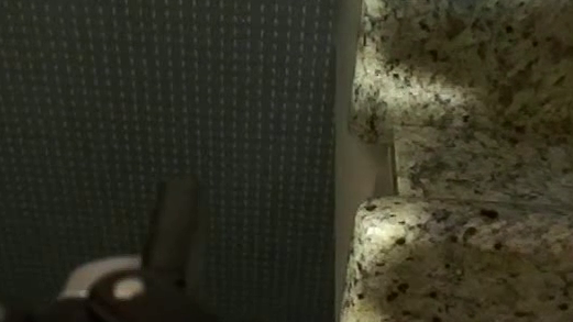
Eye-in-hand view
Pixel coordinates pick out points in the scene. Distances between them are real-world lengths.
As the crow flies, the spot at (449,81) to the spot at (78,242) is 1.40 meters.
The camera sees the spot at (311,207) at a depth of 1.71 meters.
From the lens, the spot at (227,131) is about 1.59 meters away.
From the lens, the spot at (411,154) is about 0.54 meters away.
